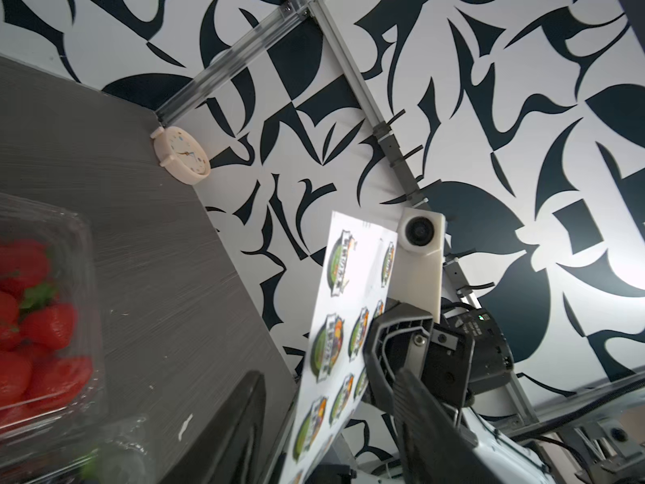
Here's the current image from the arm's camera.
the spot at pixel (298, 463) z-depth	4 inches
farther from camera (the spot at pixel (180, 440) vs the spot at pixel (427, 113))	The spot at pixel (427, 113)
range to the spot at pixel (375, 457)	29 inches
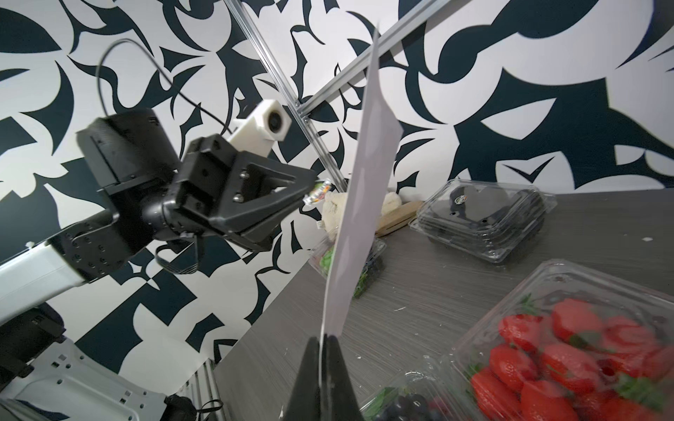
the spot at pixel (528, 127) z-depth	18 inches
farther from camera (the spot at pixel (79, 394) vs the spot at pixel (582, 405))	The spot at pixel (79, 394)
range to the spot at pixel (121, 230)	9 inches
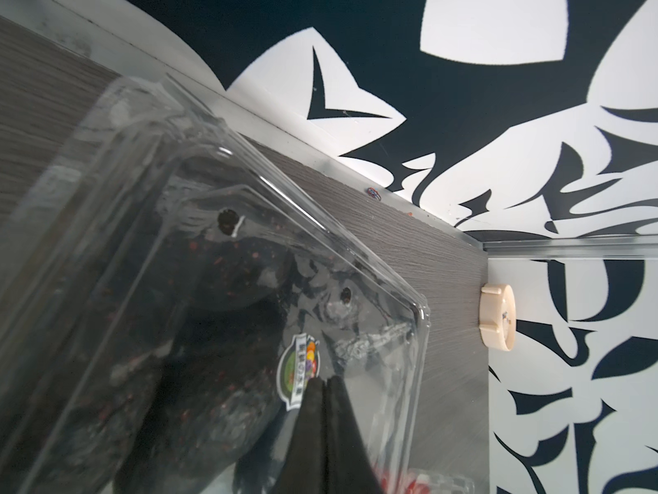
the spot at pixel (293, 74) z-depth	7 inches
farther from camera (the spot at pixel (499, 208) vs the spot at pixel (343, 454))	The spot at pixel (499, 208)
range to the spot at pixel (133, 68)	6 inches
